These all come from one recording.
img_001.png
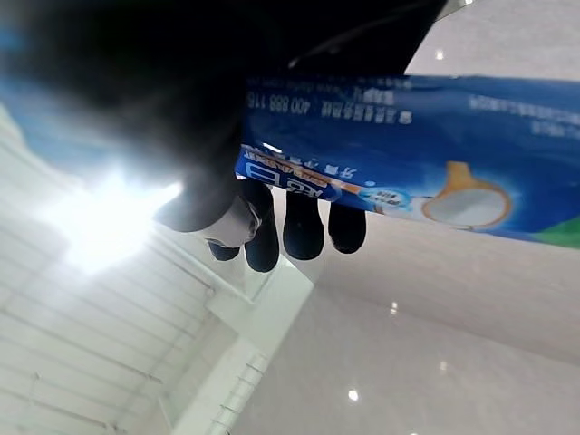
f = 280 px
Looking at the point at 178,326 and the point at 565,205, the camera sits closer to the point at 565,205.
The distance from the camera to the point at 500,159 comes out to 63 mm.
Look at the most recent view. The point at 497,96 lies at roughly 62 mm from the camera.
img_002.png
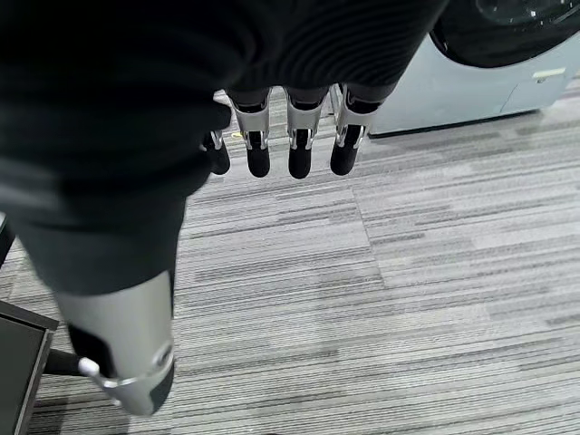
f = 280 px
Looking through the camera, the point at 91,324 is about 63 mm away.
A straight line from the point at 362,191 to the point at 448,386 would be 462 mm long.
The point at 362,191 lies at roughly 757 mm from the camera.
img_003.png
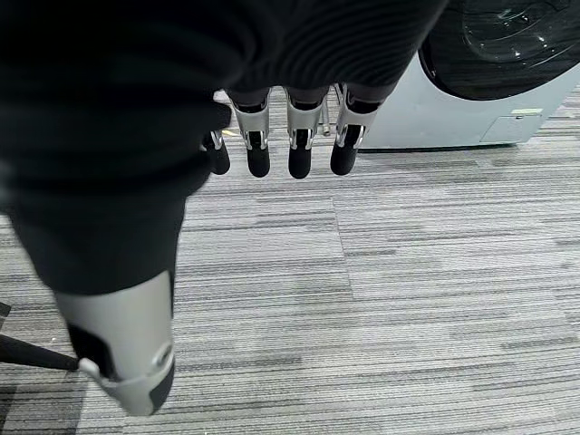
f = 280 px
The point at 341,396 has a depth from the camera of 520 mm.
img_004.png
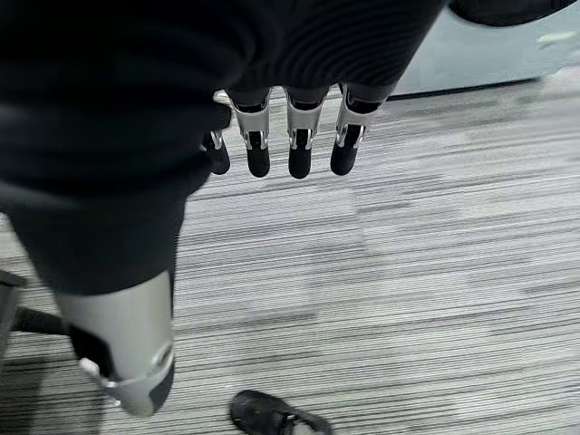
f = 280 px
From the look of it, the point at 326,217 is 661 mm from the camera.
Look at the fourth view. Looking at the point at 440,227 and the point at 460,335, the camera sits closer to the point at 460,335.
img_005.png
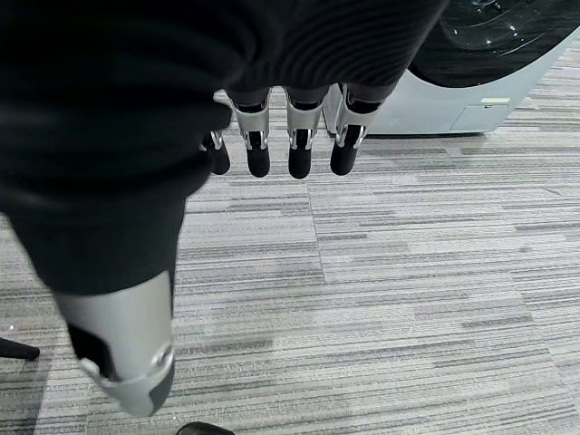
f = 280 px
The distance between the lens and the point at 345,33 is 63 mm.
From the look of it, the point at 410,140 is 892 mm from the camera.
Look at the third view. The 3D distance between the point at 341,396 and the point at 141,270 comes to 562 mm.
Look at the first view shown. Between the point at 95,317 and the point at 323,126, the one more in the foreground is the point at 323,126.
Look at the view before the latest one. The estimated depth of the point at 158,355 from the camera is 82 mm.
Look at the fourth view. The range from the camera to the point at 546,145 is 701 mm.
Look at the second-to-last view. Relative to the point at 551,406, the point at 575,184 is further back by 185 mm.
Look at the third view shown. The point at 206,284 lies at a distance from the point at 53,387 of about 332 mm.
